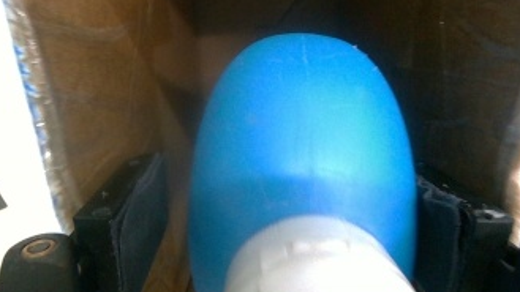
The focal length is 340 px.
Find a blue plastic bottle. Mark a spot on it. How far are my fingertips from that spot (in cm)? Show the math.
Where the fingertips would meet: pixel (266, 174), depth ≈ 11.4 cm
Blue plastic bottle: pixel (302, 153), depth ≈ 7.2 cm
Forward = object depth - fingertip depth = 7.2 - 11.4 = -4.2 cm
Right of the fingertips ≈ 0.4 cm
Down from the fingertips ≈ -0.7 cm
Total distance = sqrt(forward^2 + right^2 + down^2) = sqrt((-4.2)^2 + 0.4^2 + (-0.7)^2) = 4.3 cm
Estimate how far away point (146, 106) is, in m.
0.123
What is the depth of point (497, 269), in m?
0.065
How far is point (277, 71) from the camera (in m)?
0.080
